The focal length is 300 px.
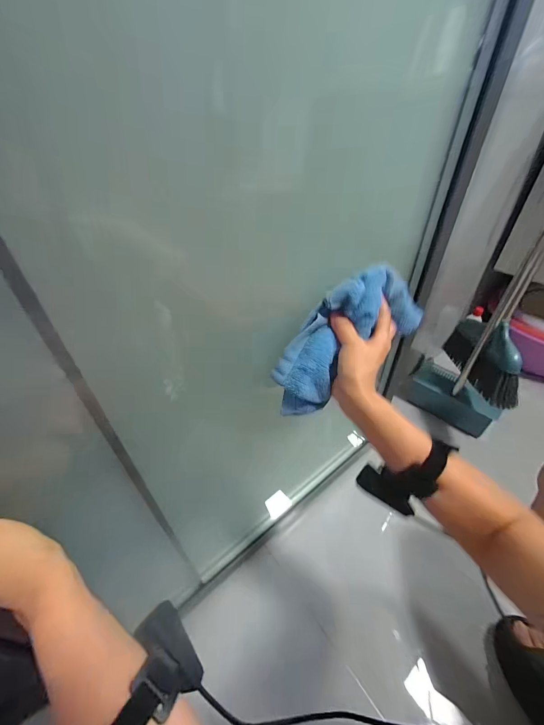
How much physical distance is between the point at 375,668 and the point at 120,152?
97.0cm

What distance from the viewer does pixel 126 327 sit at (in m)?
0.514

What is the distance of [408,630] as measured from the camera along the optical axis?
1.893ft

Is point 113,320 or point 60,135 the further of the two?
point 113,320

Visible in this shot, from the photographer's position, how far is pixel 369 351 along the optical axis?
1.112ft

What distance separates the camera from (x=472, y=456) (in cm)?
90.3

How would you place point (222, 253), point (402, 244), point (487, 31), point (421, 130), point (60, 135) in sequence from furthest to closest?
point (222, 253) → point (402, 244) → point (421, 130) → point (60, 135) → point (487, 31)

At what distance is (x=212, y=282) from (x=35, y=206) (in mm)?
290

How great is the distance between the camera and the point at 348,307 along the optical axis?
0.350 meters

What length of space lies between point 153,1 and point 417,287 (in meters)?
0.566

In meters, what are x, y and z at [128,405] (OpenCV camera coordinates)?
(-0.250, 0.075, 0.516)

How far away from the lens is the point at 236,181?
0.555 meters

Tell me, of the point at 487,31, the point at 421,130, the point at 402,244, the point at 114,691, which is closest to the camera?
the point at 114,691

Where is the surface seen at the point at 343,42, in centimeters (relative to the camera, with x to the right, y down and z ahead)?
(10.7, -47.8, 44.1)

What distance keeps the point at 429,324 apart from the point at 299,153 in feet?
2.433

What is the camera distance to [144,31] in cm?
41.4

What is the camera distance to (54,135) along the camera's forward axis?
15.14 inches

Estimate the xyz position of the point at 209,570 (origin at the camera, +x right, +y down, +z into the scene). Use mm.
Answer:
(-120, 403, 573)

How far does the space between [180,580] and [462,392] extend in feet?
2.895

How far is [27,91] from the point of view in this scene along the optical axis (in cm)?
34.8

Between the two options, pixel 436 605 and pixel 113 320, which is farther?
pixel 436 605

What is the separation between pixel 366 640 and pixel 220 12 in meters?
1.073

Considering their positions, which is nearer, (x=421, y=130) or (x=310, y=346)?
(x=310, y=346)
